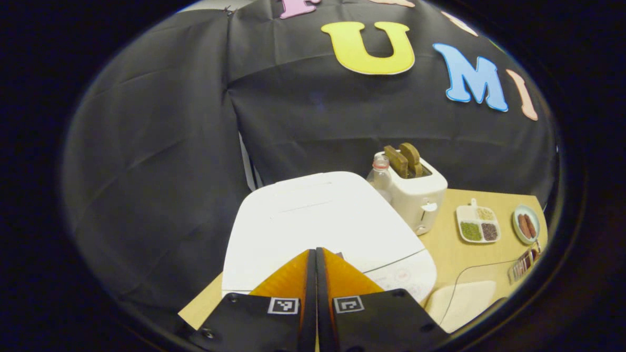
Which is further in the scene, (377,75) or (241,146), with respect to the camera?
(241,146)

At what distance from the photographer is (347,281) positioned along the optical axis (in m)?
0.092

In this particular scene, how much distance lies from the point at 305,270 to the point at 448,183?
2.343 ft

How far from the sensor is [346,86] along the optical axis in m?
0.525

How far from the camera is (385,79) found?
459 millimetres

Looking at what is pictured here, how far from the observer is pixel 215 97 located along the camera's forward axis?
0.614m

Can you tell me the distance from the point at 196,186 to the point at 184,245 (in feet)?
1.023

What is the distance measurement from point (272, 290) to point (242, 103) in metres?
0.845

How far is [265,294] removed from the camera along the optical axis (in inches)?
2.99

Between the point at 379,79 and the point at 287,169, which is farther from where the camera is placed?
the point at 287,169

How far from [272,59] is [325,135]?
0.465 meters

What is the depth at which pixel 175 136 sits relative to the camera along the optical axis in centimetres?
48.6

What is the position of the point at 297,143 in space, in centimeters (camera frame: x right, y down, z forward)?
(-6.8, -16.1, 71.6)

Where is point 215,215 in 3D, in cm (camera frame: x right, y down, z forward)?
(-46.3, 21.3, 68.3)

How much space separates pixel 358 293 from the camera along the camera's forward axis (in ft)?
0.248

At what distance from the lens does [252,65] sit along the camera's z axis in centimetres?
58.4

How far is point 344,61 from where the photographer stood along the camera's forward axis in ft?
1.537

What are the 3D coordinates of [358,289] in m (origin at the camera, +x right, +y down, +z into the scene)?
(0.029, 0.081, 0.080)

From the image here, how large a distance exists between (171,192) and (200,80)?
1.876 ft

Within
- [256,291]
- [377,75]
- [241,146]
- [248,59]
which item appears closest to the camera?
[256,291]

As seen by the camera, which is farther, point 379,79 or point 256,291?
point 379,79

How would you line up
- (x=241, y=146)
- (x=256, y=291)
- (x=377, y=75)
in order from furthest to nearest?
(x=241, y=146), (x=377, y=75), (x=256, y=291)

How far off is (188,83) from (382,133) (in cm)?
85.2
